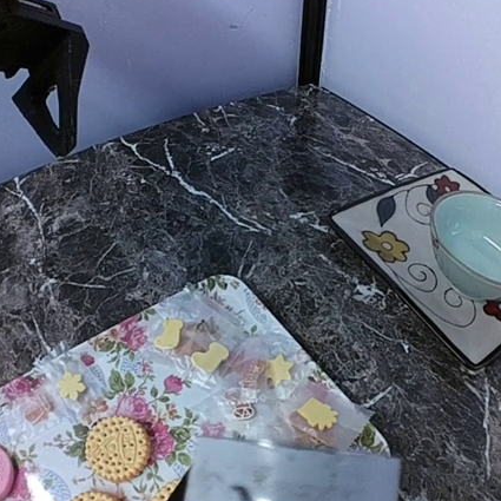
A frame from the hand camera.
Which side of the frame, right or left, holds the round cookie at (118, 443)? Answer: Left.
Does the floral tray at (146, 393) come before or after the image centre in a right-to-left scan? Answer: After.
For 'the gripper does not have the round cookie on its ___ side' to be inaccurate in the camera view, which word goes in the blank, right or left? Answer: Left.
